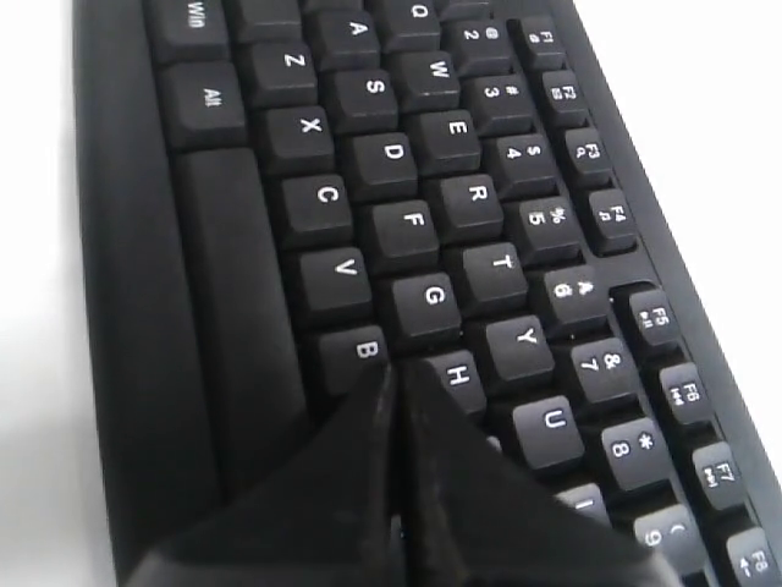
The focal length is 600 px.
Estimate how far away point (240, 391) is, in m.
0.122
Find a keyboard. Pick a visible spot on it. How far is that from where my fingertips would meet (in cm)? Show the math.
Where the fingertips would meet: at (398, 438), depth ≈ 12.0 cm
Keyboard: at (335, 190), depth ≈ 14.3 cm
Ahead = object depth − fingertip depth = 14.3 − 12.0 = 2.3 cm
Right of the fingertips ≈ -1.5 cm
Down from the fingertips ≈ -5.2 cm
Distance = √(ahead² + right² + down²) = √(2.3² + (-1.5)² + (-5.2)²) = 5.9 cm
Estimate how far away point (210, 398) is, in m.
0.123
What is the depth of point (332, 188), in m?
0.143
